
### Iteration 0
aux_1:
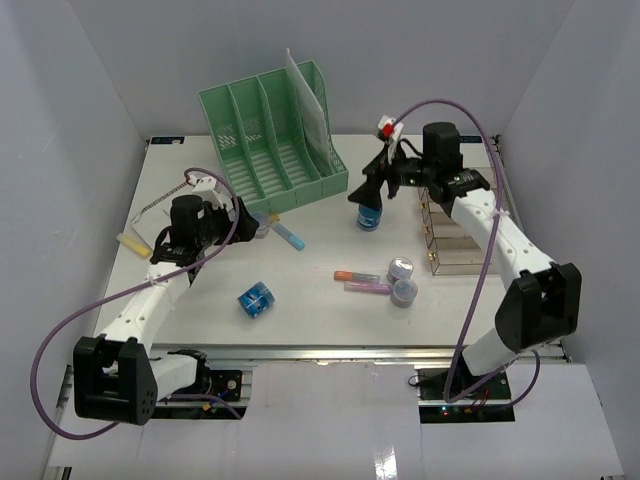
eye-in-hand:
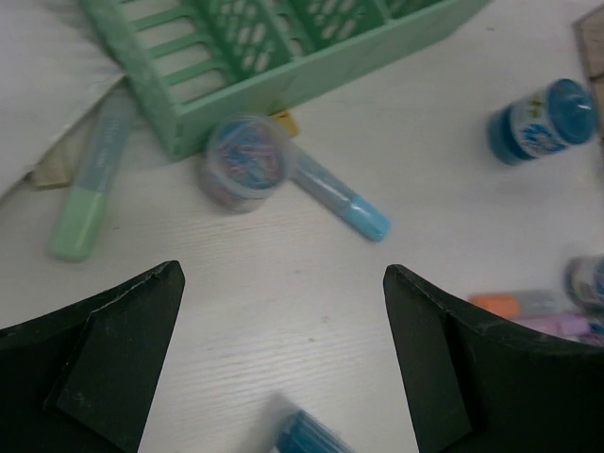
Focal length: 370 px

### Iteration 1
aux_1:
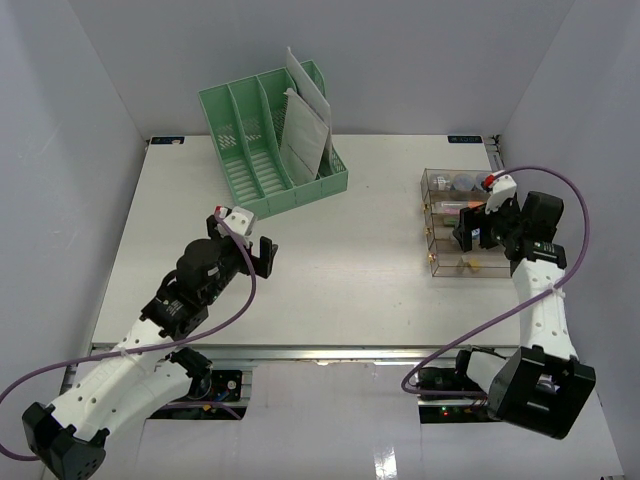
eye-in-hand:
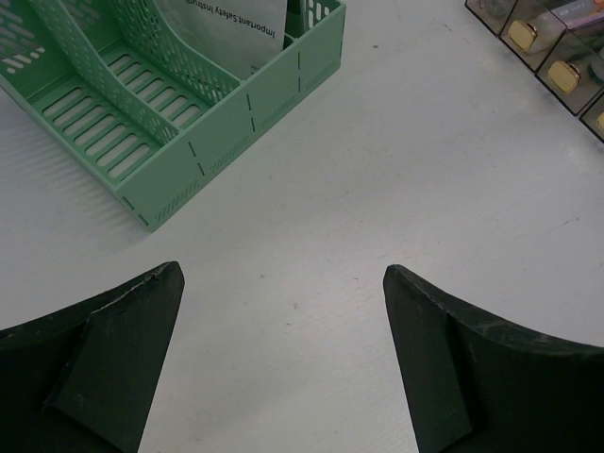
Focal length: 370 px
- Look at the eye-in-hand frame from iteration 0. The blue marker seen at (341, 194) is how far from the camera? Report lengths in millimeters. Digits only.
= 307
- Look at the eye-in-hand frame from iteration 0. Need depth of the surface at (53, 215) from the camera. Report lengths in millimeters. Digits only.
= 247
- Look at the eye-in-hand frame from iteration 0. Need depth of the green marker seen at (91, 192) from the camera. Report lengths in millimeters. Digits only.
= 246
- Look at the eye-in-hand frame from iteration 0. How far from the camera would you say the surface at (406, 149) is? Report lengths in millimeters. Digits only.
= 353
